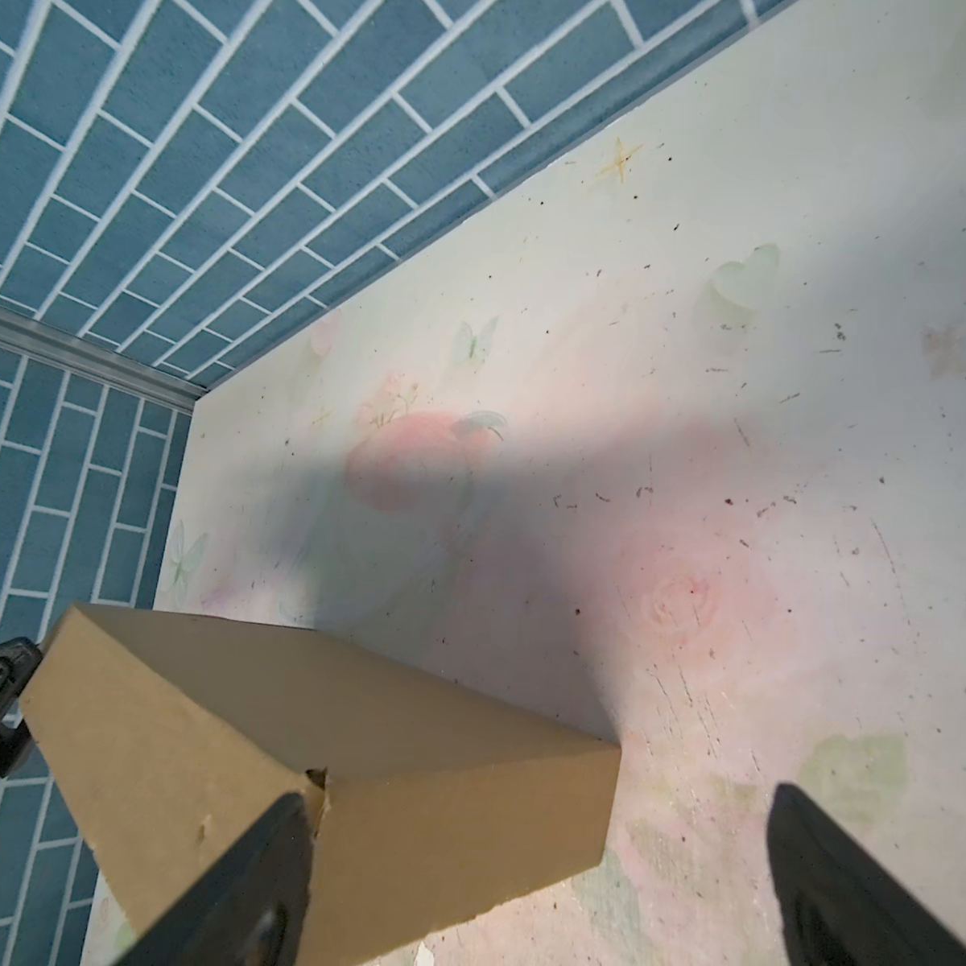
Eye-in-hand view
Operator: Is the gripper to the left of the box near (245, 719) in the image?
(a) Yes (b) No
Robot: (b) No
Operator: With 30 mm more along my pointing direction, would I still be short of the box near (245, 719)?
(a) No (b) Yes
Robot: (b) Yes
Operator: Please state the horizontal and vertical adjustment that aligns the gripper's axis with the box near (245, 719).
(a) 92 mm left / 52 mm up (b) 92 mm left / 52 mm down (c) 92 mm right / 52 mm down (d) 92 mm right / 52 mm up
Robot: (b) 92 mm left / 52 mm down
